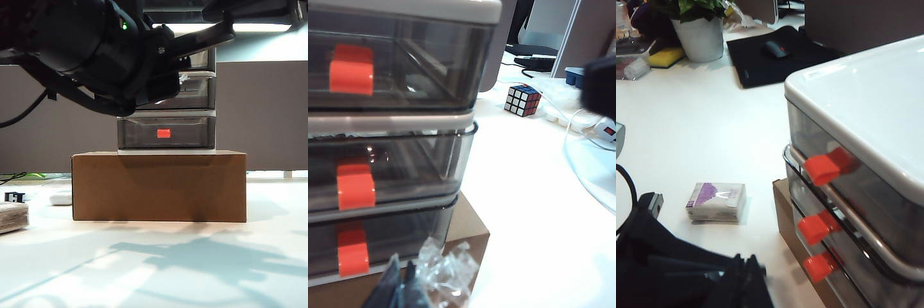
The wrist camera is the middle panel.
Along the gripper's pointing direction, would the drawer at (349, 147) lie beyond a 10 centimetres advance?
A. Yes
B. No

B. No

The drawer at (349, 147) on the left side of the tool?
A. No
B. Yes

B. Yes

